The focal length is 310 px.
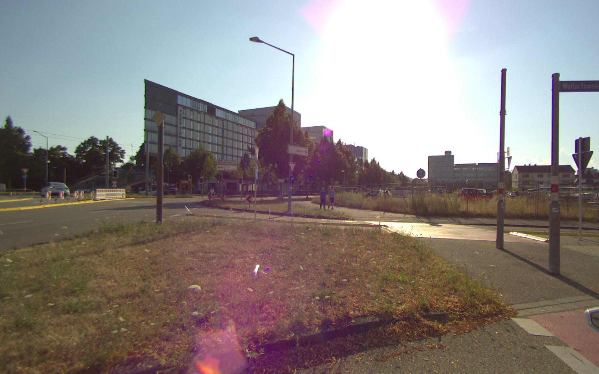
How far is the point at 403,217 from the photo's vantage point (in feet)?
52.9

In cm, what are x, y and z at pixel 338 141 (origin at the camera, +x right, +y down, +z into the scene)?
(905, -1133, 7520)

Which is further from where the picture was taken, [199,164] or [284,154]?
[199,164]

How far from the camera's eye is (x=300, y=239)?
7.48 m

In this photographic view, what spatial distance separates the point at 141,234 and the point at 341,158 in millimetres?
59679

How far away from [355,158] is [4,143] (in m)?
66.4

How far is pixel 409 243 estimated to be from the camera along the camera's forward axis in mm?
7534

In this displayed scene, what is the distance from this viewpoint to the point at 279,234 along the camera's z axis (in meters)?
8.06

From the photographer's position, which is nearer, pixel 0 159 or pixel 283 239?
pixel 283 239

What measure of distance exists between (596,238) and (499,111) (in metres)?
5.33

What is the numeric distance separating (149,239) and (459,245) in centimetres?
751

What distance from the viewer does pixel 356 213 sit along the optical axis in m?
17.7

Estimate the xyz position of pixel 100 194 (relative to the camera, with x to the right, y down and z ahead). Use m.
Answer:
(-19.43, 0.51, 29.62)

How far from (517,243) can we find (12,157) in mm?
68344

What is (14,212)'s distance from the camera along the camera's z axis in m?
12.6

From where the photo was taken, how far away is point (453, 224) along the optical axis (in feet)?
42.7

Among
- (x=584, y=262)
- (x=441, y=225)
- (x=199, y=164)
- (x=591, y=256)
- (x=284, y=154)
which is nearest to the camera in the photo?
(x=584, y=262)

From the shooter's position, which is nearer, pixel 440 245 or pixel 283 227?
pixel 440 245

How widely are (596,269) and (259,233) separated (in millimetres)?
7068

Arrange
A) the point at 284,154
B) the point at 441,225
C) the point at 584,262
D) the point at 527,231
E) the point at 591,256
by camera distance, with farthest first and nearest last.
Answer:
the point at 284,154
the point at 441,225
the point at 527,231
the point at 591,256
the point at 584,262

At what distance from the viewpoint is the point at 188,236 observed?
7.55 m

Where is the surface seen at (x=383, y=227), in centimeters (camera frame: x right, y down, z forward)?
(293, 134, 1100)

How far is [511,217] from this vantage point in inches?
611
